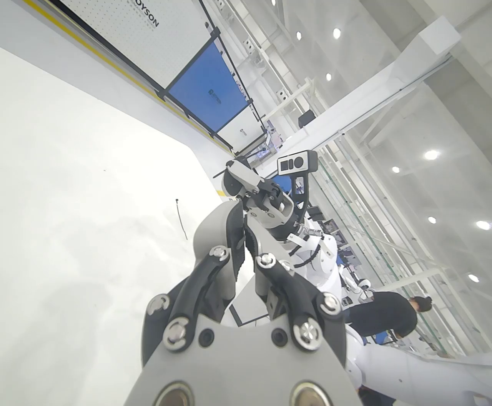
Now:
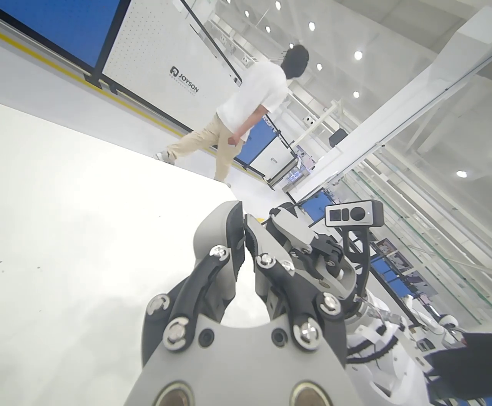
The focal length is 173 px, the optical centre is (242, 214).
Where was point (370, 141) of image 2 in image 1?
[333, 127]
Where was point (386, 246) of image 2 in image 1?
[331, 225]
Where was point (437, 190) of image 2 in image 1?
[378, 180]
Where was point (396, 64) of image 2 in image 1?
[369, 53]
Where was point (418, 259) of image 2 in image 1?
[352, 237]
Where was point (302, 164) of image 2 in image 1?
[270, 141]
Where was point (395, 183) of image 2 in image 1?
[347, 171]
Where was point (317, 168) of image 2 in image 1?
[284, 147]
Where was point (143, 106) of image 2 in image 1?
[88, 34]
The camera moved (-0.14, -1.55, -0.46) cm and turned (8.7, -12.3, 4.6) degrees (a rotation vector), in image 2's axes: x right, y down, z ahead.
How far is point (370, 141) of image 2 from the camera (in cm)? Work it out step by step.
Match in image 1: (333, 127)
Lens distortion: small
Corrected for the turn = (333, 127) rotated by (-8.7, 12.3, -4.6) degrees = (371, 139)
Parallax in y = 139 - 141 = -2 px, too small to triangulate
Estimated depth: about 287.9 cm
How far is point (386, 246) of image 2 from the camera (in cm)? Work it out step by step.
Match in image 1: (331, 225)
Lens distortion: small
Corrected for the turn = (331, 225) rotated by (-8.7, 12.3, -4.6) degrees = (389, 246)
Parallax in x = 389 - 386 = 3 px, too small to triangulate
Estimated depth: about 422.1 cm
